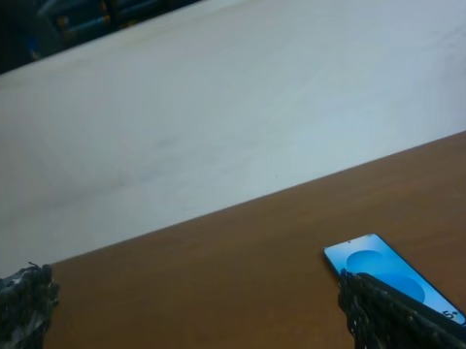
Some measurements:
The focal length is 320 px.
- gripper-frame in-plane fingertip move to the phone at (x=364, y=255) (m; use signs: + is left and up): [-0.199, -0.190]
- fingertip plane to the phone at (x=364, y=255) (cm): 23.6
